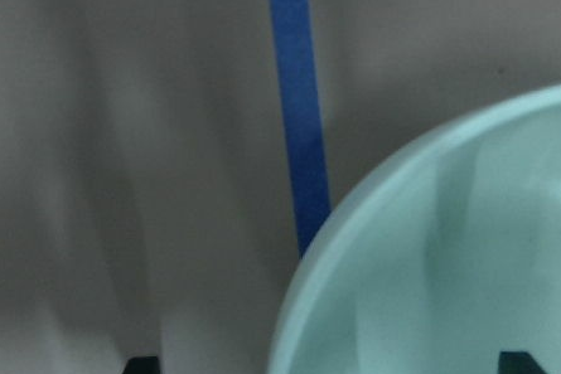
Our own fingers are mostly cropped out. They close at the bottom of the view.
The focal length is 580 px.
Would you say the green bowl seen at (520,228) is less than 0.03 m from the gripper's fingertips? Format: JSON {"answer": false}
